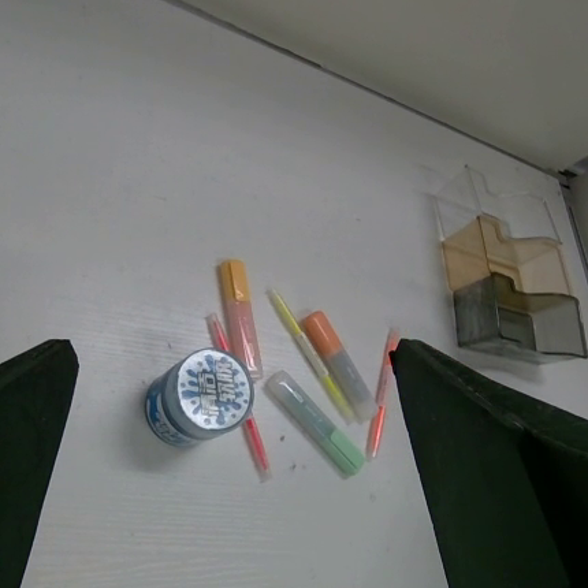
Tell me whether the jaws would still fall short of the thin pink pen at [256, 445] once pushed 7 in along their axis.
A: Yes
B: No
B
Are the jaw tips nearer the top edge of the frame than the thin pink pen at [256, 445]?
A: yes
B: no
A
